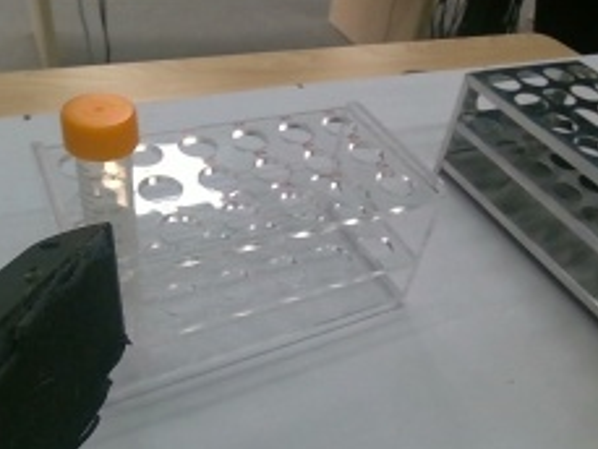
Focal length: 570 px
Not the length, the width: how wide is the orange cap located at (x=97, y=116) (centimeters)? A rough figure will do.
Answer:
2
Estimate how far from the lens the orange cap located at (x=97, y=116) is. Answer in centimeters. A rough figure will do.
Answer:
16
